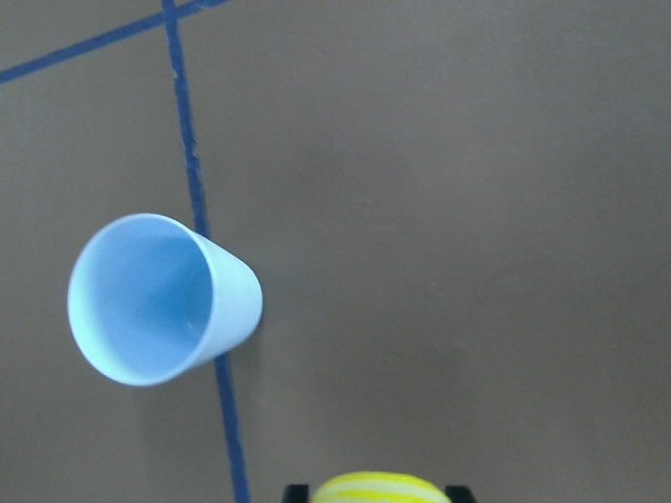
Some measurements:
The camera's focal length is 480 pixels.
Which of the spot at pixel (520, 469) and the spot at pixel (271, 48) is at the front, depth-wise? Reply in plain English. Looks like the spot at pixel (520, 469).
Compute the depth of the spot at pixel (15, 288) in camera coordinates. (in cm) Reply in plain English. That's 34.8 centimetres.
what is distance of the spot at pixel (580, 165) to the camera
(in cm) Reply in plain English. Roughly 26.6 centimetres.
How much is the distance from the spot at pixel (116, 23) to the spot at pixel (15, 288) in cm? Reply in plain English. About 20.6 centimetres, straight-line.
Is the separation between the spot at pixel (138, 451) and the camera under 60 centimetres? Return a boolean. true
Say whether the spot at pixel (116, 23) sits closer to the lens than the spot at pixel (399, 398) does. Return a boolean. false
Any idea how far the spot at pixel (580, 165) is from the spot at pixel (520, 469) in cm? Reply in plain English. Roughly 16.8 centimetres in a straight line.
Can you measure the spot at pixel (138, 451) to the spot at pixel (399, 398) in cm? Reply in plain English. Around 17.1 centimetres.
